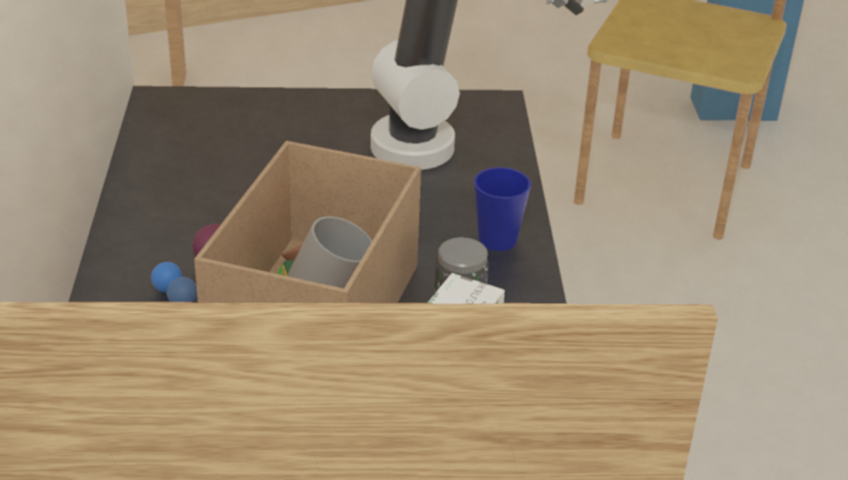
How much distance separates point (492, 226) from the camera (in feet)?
6.214

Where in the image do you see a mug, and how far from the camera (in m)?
(325, 262), 1.634 m

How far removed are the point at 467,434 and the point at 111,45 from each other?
1.182 m

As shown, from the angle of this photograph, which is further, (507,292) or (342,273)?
(507,292)

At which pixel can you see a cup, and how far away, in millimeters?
[500,206], 1865 millimeters

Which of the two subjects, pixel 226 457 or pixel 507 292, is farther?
pixel 507 292

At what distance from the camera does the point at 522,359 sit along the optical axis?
111.7cm

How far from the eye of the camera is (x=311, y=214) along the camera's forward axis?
74.21 inches

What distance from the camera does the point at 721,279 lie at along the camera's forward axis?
10.605 ft

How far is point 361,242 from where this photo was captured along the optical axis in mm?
1699

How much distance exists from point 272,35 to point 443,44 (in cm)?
231.4

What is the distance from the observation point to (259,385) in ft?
3.683

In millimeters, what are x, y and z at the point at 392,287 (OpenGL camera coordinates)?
(-43, -65, -1768)

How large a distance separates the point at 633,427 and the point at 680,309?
5.10 inches

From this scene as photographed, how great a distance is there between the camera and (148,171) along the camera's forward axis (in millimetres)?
2067

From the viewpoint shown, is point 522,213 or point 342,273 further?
point 522,213

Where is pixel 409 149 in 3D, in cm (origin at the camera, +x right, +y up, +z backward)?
(-2.3, 14.6, -208.2)

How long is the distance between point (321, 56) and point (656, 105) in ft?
3.501

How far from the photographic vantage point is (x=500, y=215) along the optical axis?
1876mm
